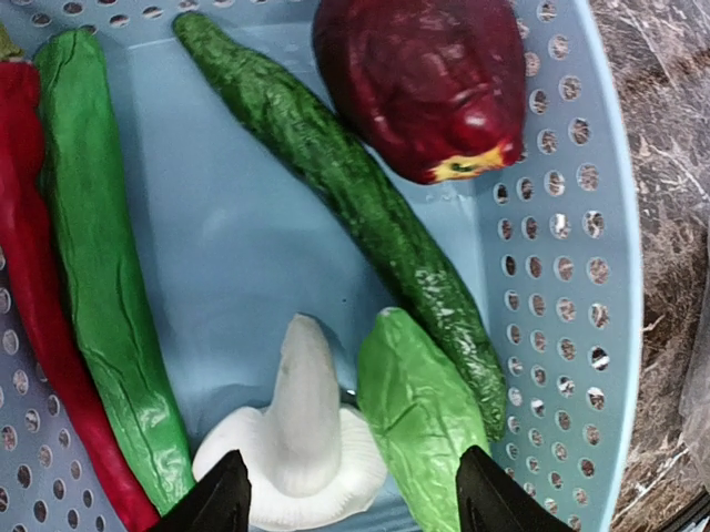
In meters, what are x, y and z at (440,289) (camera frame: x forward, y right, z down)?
(0.134, 0.034, 0.008)

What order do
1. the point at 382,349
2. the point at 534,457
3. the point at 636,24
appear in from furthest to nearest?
1. the point at 636,24
2. the point at 534,457
3. the point at 382,349

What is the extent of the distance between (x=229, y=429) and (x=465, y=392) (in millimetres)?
89

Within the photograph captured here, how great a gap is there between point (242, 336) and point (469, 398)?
0.297ft

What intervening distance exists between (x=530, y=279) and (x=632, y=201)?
54 mm

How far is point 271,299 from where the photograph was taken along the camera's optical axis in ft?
0.487

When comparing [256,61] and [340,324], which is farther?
[340,324]

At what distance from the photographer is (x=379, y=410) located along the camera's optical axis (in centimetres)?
12.2

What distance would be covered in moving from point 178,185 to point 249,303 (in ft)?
0.180

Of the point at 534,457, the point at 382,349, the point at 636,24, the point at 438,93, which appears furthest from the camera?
the point at 636,24

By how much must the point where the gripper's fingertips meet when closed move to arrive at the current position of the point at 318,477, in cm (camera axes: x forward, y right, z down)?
(2.7, -1.2, 1.9)

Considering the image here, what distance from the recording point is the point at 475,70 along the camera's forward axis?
0.089m

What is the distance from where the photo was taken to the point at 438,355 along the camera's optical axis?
12.6cm

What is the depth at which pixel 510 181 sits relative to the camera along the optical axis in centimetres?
13.7

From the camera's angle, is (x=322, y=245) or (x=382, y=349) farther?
(x=322, y=245)

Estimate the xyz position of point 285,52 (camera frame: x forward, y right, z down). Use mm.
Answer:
(144, -26, -92)

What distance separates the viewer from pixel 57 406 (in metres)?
0.114

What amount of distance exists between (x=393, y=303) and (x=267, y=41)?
4.94 inches

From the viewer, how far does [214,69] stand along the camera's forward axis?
12.0cm

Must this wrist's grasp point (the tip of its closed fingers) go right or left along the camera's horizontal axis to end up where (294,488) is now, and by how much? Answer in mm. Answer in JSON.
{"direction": "left", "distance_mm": 21}

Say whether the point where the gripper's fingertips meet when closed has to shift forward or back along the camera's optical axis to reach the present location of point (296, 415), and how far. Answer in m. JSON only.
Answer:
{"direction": "forward", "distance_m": 0.025}

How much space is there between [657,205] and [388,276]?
21.6 centimetres

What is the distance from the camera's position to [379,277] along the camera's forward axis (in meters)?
0.143

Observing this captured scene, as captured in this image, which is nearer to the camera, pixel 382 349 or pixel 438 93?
pixel 438 93

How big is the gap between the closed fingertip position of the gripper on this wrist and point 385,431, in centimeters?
3.2

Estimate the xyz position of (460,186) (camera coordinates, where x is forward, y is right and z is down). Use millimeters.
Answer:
(161, 51, -36)

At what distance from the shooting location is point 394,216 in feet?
0.423
